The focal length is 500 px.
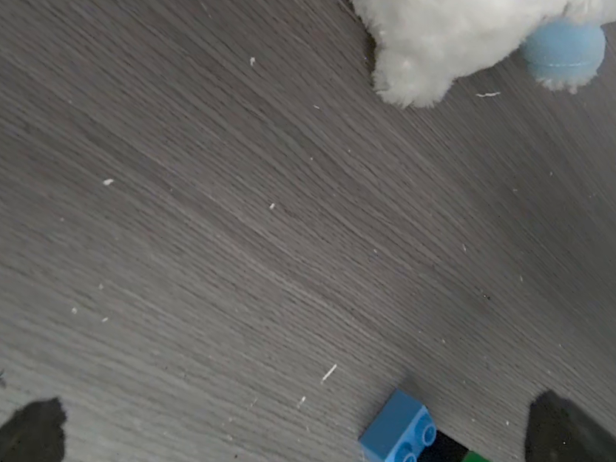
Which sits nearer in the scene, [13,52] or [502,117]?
[13,52]

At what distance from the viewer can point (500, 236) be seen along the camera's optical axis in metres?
0.310

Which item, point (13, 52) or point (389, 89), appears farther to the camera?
point (389, 89)

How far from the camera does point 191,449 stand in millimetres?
205

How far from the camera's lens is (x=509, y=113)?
0.997ft

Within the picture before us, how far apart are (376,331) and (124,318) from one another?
126 mm

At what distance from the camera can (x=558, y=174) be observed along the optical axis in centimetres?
34.3

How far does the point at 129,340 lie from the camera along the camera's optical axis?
0.184m

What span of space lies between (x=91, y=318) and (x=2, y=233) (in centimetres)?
4.0

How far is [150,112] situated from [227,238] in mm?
56

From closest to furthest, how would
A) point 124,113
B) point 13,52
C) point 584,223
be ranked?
point 13,52 → point 124,113 → point 584,223

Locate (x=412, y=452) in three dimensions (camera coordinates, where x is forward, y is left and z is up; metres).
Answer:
(0.249, -0.048, -0.093)

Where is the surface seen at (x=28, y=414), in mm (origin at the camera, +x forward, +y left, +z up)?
(97, 53, -31)

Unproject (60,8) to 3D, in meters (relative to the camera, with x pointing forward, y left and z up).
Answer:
(0.153, 0.083, 0.070)

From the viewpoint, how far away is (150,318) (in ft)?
0.616

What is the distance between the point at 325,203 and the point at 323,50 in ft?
0.214

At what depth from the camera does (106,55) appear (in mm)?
164

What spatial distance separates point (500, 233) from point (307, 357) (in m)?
0.149

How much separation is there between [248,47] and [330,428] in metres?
0.166

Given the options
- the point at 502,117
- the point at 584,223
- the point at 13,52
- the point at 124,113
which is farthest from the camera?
the point at 584,223

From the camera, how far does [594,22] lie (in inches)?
7.55

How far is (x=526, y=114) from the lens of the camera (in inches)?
12.38

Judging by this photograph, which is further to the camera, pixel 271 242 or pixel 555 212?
pixel 555 212
